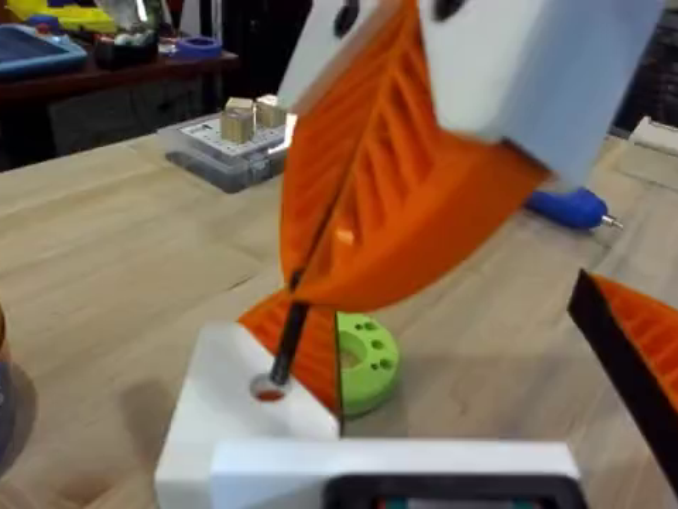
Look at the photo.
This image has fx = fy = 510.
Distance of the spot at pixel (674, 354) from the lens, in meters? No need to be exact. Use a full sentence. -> The range from the camera to the spot at pixel (674, 354) is 0.10 m.
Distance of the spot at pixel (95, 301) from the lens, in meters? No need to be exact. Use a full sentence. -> The range from the camera to the spot at pixel (95, 301) is 0.40 m.
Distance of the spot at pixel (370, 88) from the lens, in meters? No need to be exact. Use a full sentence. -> The range from the camera to the spot at pixel (370, 88) is 0.15 m.
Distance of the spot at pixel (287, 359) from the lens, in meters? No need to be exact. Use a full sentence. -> The range from the camera to the spot at pixel (287, 359) is 0.10 m.
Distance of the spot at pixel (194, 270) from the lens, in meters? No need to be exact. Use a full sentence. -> The range from the camera to the spot at pixel (194, 270) is 0.45 m.
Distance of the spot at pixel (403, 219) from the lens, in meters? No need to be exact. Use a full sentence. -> The range from the camera to the spot at pixel (403, 219) is 0.13 m.
